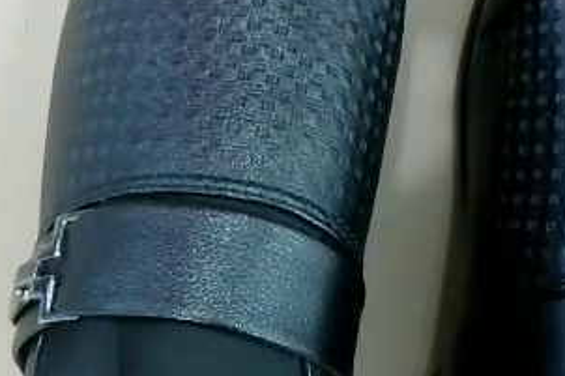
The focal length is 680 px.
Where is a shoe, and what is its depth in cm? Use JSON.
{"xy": [191, 289], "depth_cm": 11.9}
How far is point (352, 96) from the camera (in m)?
0.138
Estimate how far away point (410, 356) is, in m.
0.225
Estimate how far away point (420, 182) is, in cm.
20.5
